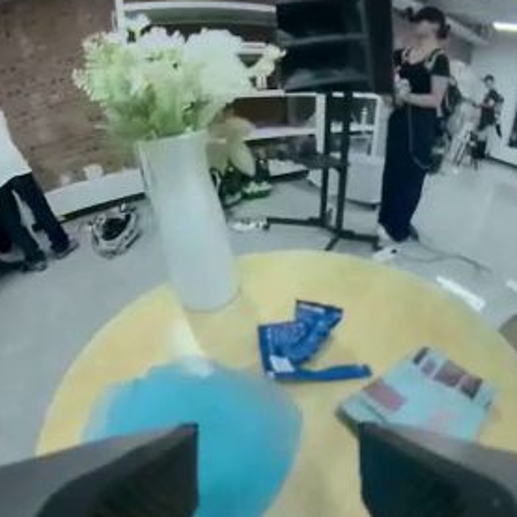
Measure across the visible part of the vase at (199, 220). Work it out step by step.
True size ≈ 8.0 cm
Edges: (159, 229), (223, 216)
Apparent size = sqrt((223 - 159)^2 + (229 - 216)^2) = 65 px
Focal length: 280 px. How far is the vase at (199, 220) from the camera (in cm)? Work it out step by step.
Depth = focal length * true size / apparent size = 280 * 8.0 / 65 = 34.5 cm
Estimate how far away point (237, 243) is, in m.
2.030
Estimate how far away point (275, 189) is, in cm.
298.3
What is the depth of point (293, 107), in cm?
319.0
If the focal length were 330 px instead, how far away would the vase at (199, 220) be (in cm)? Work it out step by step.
Depth = focal length * true size / apparent size = 330 * 8.0 / 65 = 40.6 cm
